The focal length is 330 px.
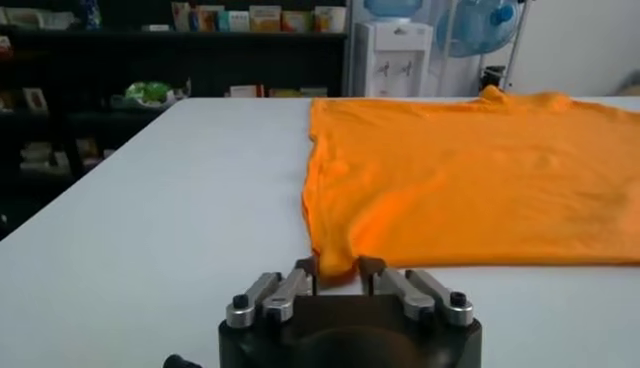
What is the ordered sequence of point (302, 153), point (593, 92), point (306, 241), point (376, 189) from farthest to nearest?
point (593, 92) → point (302, 153) → point (376, 189) → point (306, 241)

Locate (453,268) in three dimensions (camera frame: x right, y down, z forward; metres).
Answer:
(0.096, 0.057, 0.237)

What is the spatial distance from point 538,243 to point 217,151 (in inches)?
13.85

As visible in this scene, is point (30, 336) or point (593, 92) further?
point (593, 92)

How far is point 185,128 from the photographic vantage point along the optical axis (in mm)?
487

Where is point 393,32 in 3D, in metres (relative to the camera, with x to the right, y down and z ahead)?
(0.312, -0.666, 1.398)

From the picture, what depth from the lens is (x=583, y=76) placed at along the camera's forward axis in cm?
193.7

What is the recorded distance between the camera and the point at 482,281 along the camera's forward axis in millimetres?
224

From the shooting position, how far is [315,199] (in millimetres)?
306

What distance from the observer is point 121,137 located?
1.916 meters

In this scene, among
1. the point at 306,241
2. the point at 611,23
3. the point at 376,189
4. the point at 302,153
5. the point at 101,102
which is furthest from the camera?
the point at 611,23

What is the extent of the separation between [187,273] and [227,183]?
0.436ft

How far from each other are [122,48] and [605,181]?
6.531 ft

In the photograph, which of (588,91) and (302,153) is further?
(588,91)

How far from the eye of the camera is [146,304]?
0.205 m

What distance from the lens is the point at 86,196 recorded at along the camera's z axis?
1.041 feet

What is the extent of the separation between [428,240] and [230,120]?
37.6 centimetres

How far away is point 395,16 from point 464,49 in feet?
1.175

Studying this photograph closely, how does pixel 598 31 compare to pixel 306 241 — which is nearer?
pixel 306 241

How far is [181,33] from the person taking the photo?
1.489 meters

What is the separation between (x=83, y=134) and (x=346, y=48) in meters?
1.559

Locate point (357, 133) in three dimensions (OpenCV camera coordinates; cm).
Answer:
(5.3, -7.9, 47.1)

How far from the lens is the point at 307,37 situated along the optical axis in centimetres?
151.0
